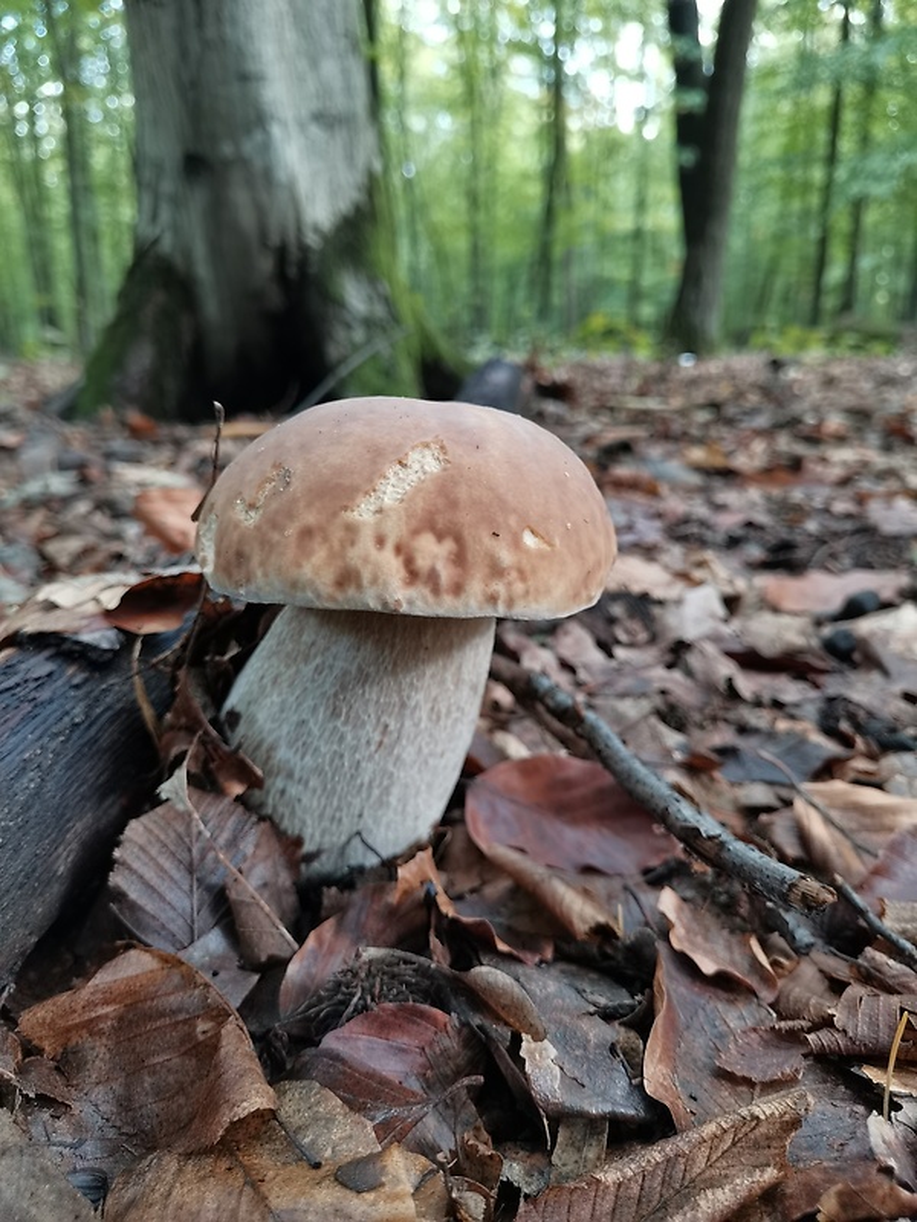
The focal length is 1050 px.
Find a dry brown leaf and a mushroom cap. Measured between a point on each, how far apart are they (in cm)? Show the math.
Dry brown leaf: at (152, 1054), depth ~ 23.4 cm
Mushroom cap: at (408, 514), depth ~ 24.3 cm
Gap in the image plane ~ 13.5 cm
Depth gap = 24.3 - 23.4 = 0.9 cm
Straight-line distance = sqrt(gap in the image plane**2 + depth gap**2) = sqrt(13.5**2 + 0.9**2) = 13.5 cm
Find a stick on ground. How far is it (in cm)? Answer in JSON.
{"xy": [668, 801], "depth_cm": 30.1}
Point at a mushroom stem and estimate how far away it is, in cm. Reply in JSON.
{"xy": [358, 726], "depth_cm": 29.6}
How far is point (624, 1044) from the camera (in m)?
0.255
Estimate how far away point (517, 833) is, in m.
0.322
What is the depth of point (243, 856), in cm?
28.9
